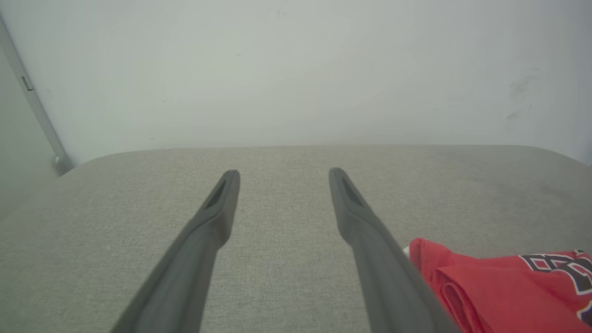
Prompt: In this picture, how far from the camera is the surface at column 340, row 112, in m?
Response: 0.662 metres

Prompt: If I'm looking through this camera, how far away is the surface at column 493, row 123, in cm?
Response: 72.7 centimetres

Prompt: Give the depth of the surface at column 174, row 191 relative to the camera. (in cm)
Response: 32.9 centimetres

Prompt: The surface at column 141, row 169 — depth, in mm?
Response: 392 millimetres

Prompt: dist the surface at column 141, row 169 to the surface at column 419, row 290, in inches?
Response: 17.8 inches

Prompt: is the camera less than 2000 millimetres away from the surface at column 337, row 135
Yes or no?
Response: yes

